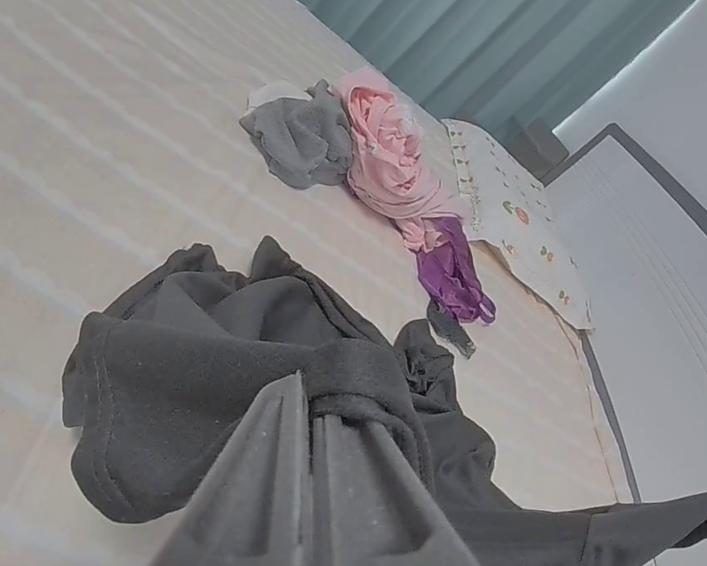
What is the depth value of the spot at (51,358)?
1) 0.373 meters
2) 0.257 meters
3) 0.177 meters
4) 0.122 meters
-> 2
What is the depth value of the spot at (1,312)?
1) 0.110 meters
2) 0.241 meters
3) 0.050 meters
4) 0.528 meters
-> 2
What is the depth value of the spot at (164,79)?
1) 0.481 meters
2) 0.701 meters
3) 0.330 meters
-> 1
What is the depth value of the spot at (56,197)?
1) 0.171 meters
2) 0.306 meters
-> 2
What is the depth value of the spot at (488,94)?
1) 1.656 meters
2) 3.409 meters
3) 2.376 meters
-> 1
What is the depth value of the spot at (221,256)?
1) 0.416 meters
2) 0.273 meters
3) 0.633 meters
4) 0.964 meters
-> 1
